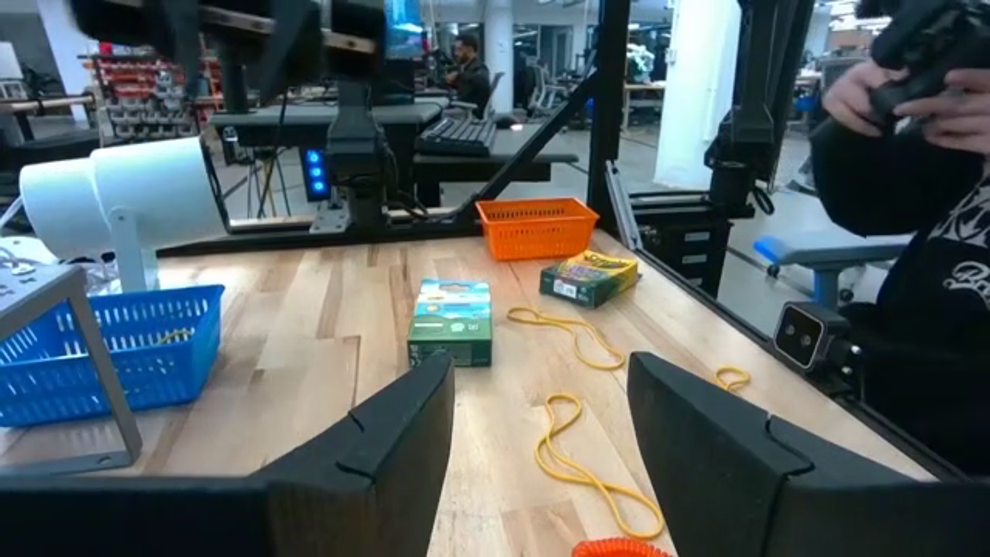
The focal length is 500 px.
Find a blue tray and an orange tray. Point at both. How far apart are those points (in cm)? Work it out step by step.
Blue tray: at (160, 325), depth ≈ 44.7 cm
Orange tray: at (537, 229), depth ≈ 66.7 cm
Offset across the image ≈ 37.3 cm
Depth offset = 66.7 − 44.7 = 22.0 cm
Straight-line distance = √(offset across the image² + depth offset²) = √(37.3² + 22.0²) = 43.3 cm
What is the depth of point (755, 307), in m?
2.557
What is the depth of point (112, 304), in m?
0.433
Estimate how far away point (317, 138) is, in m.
1.099
